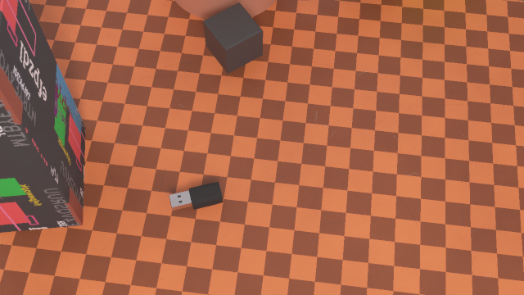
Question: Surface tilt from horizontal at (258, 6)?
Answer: 89°

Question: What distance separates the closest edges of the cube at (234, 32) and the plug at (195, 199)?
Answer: 3.2 inches

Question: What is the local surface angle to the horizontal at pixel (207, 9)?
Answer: 89°

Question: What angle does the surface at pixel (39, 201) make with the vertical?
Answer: 0°

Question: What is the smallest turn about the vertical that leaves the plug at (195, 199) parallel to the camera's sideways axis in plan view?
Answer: 15°

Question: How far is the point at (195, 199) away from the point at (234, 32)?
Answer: 4.3 inches

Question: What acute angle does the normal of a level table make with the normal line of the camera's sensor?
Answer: 28°

